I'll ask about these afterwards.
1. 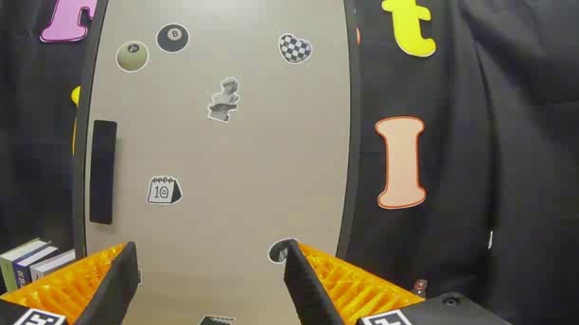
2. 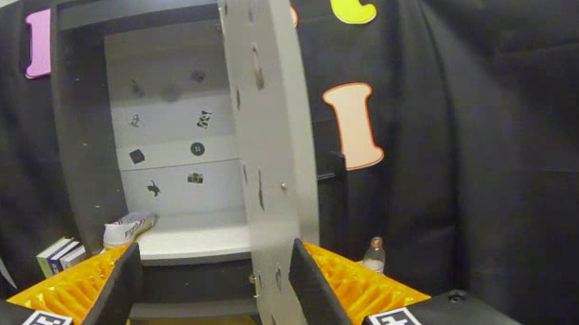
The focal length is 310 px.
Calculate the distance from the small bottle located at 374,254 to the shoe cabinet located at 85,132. 81.9cm
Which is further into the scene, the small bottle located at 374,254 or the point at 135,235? the small bottle located at 374,254
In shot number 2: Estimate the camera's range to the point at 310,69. 96.0cm
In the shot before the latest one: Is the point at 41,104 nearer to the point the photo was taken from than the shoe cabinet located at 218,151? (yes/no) no
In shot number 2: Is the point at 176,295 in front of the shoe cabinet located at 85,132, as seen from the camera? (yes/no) no
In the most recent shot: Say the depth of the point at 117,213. 68.5cm
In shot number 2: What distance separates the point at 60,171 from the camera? 72.4cm
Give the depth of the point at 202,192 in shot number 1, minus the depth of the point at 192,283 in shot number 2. -39.4cm
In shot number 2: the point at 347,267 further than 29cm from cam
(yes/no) no
